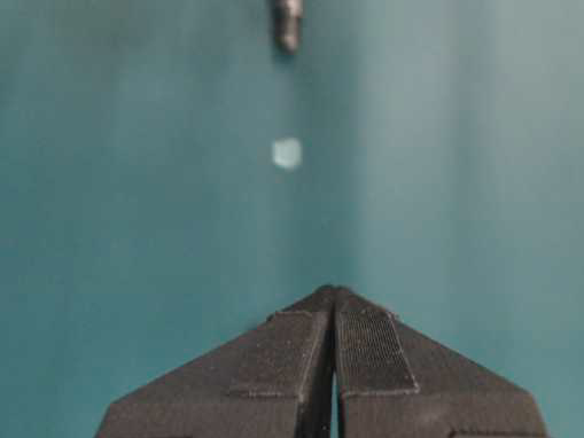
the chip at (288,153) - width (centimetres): 1.4
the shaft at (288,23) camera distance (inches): 13.6
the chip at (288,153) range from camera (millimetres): 324
